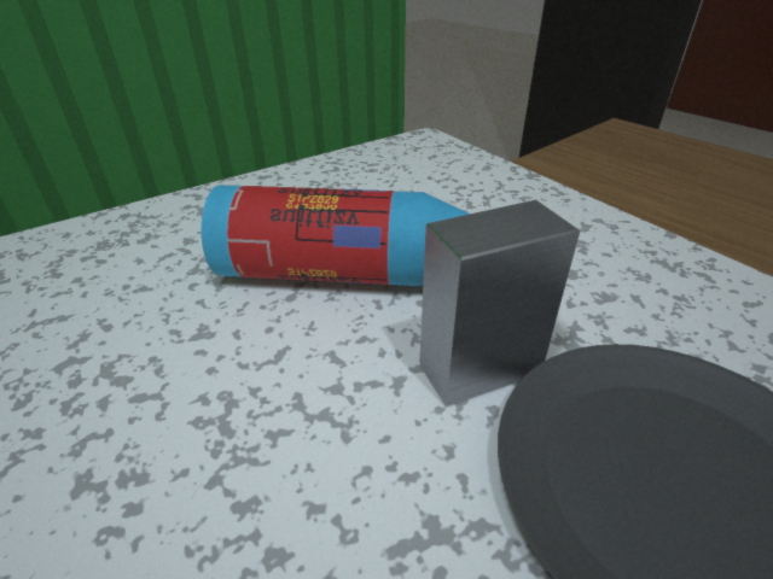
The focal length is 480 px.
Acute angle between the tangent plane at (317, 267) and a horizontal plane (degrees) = 80
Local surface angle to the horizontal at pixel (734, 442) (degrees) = 0
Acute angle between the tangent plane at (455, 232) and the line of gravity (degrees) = 90
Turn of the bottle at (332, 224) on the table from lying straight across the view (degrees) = 6
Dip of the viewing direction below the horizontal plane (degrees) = 38
